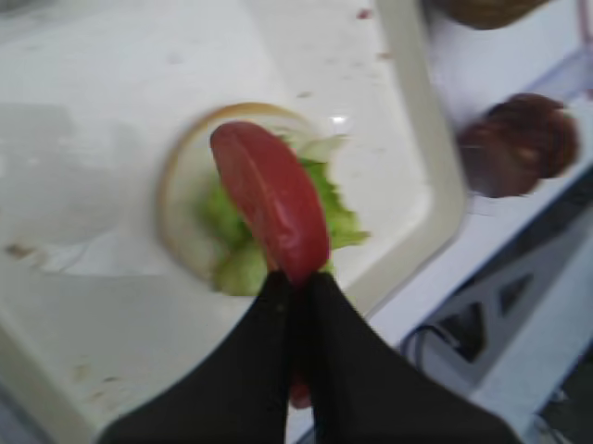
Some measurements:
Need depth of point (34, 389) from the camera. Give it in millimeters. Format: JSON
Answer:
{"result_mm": 207}
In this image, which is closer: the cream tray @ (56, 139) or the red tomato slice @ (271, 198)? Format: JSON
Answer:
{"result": "red tomato slice"}
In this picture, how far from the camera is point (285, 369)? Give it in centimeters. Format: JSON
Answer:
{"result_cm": 9.0}
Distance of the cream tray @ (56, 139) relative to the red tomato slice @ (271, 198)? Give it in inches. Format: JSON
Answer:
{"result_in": 5.1}
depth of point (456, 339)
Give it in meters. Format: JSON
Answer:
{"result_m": 0.458}
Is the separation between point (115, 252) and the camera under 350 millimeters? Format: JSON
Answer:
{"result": true}
